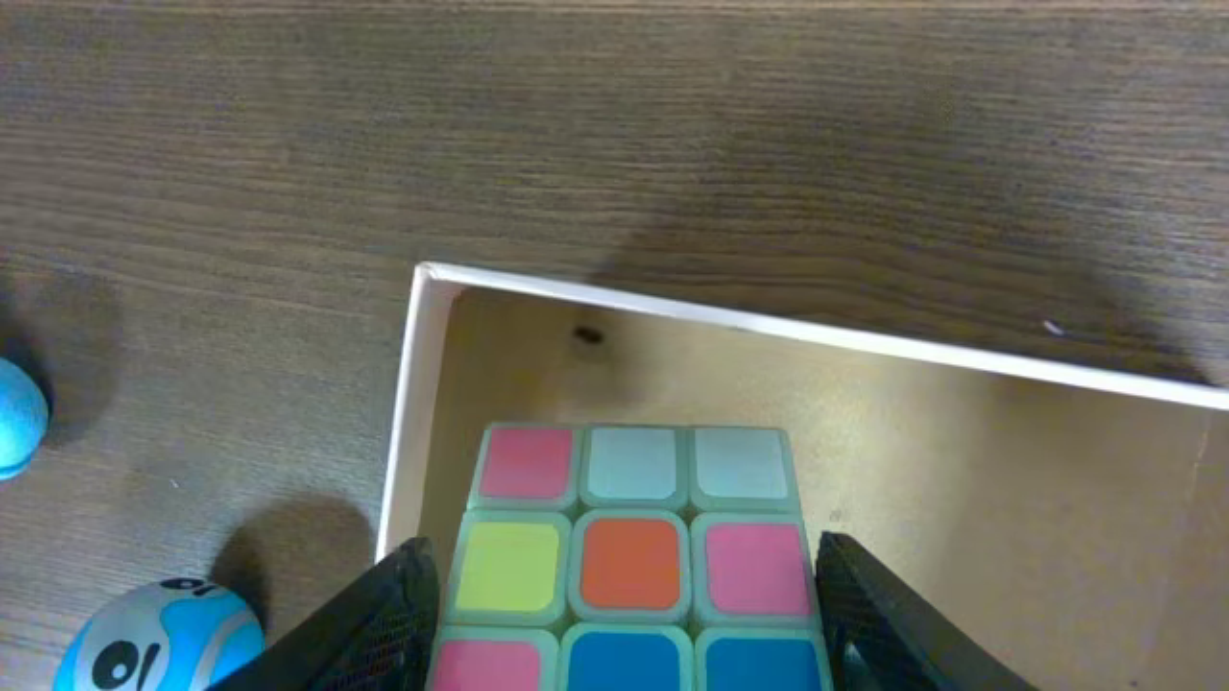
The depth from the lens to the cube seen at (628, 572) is 88 millimetres.
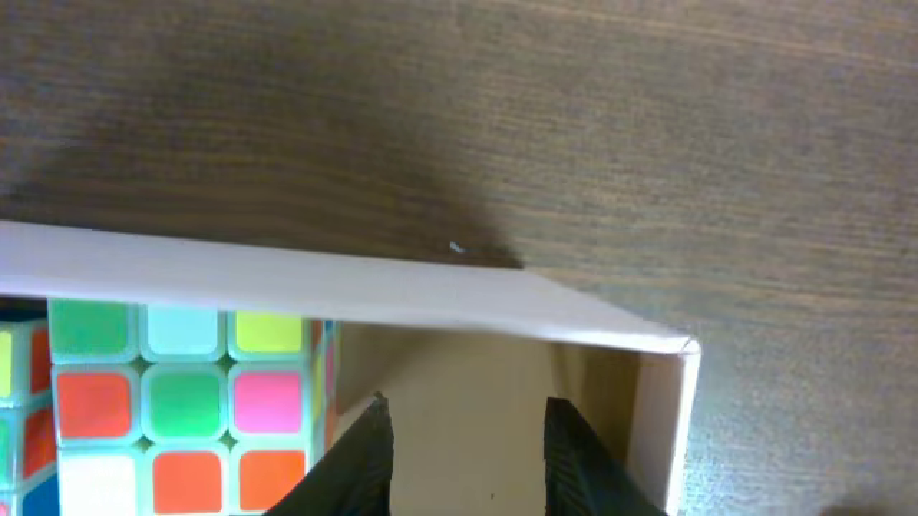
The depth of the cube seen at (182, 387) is 104 millimetres.
